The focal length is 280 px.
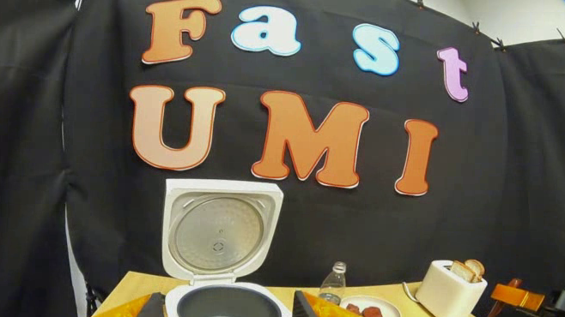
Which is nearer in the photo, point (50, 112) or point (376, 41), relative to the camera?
point (50, 112)

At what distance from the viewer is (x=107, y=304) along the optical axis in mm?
508

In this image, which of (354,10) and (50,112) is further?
(354,10)

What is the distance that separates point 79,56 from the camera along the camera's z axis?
75.9 centimetres

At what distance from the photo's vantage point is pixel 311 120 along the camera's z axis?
87.6cm

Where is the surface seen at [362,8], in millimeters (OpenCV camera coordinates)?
(350, -679, 910)

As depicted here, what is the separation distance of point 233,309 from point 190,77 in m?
0.777

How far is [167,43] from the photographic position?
812mm

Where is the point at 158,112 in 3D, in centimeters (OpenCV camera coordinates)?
(-39.7, -18.0, 82.3)

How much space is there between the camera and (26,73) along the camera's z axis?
53.2cm

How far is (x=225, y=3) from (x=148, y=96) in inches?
18.83

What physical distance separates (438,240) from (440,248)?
54mm

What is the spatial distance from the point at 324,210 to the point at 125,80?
847mm

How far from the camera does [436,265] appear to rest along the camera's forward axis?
72.8 cm

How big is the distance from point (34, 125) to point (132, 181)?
0.421 metres

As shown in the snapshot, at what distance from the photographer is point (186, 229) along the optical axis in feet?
1.539

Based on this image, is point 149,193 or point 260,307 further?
point 149,193

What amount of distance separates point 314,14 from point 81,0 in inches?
37.35

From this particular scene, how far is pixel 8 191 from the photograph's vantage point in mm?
480

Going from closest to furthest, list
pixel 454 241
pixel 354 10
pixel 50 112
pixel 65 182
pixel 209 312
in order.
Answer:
pixel 209 312, pixel 50 112, pixel 65 182, pixel 354 10, pixel 454 241

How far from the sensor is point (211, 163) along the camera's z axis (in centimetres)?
84.4

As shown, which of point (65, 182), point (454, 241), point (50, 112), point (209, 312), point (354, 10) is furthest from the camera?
point (454, 241)

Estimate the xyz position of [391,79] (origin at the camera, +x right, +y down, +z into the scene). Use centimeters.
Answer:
(40.9, -33.4, 92.3)
